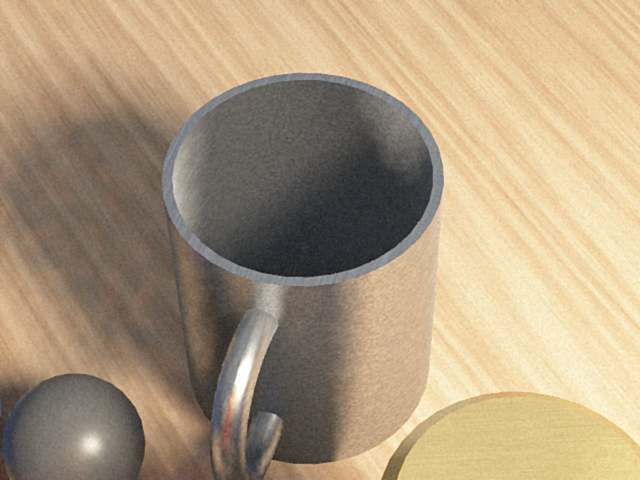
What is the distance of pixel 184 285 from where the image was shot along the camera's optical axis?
437 millimetres

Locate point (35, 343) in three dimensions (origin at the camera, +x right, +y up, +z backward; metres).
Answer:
(-0.095, -0.035, -0.507)

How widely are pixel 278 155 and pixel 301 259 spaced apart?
5.5 centimetres

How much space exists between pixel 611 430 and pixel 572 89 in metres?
0.257

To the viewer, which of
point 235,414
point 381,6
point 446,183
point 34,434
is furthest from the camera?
point 381,6

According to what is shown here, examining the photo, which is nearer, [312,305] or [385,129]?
[312,305]

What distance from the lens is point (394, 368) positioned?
45.2cm

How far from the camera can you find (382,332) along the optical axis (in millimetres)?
432

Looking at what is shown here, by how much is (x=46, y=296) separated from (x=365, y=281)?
0.154m

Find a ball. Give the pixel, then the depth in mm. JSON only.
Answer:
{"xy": [73, 432], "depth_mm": 438}

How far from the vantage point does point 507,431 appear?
342 mm

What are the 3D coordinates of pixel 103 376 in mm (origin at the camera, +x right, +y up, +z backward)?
(-71, -45, -499)

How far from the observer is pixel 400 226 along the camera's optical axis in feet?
1.580

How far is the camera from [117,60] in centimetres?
59.0

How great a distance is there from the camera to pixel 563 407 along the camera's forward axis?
0.346 m

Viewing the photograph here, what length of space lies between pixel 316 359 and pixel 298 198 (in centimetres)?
7.9

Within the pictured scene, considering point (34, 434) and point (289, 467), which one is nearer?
point (34, 434)

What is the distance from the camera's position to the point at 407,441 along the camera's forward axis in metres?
0.344
